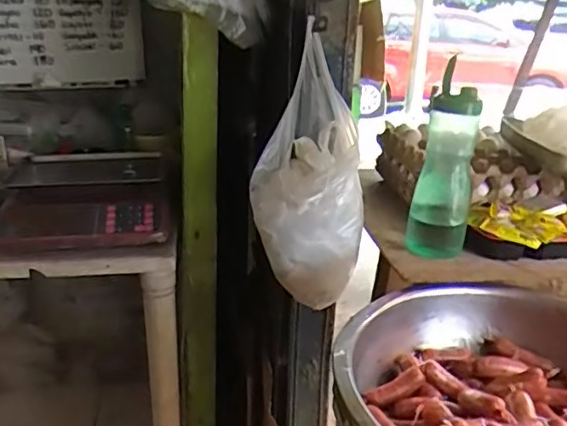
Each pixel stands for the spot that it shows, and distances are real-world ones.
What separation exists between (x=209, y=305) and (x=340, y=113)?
1.789 ft

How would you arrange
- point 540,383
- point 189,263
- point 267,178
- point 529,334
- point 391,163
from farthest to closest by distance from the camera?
1. point 189,263
2. point 391,163
3. point 267,178
4. point 529,334
5. point 540,383

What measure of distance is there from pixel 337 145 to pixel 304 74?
0.130 meters

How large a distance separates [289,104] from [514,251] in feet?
1.401

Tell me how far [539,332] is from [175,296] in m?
0.685

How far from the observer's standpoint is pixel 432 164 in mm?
898

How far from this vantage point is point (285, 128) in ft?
3.144

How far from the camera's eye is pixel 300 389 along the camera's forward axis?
49.77 inches

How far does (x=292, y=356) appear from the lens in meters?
1.253

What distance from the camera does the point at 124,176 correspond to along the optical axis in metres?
1.469

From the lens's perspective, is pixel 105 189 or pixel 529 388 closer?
pixel 529 388

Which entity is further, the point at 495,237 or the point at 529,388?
the point at 495,237

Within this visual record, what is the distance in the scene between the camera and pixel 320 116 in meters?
1.043

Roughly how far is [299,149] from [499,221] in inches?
13.17

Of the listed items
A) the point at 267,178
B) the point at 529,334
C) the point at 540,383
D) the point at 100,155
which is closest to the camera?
the point at 540,383

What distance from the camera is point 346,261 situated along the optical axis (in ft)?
3.146

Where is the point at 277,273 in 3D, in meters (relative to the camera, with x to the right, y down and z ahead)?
(-0.010, 0.099, 0.971)

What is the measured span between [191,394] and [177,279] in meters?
0.330

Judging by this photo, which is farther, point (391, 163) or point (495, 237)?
point (391, 163)

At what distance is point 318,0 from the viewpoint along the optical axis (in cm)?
101.2

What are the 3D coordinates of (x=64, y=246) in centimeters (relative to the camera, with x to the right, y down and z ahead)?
(-37.8, 5.8, 103.4)

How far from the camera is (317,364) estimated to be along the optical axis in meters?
1.241

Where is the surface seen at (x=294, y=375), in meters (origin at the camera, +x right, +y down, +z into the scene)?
(0.022, 0.342, 1.267)
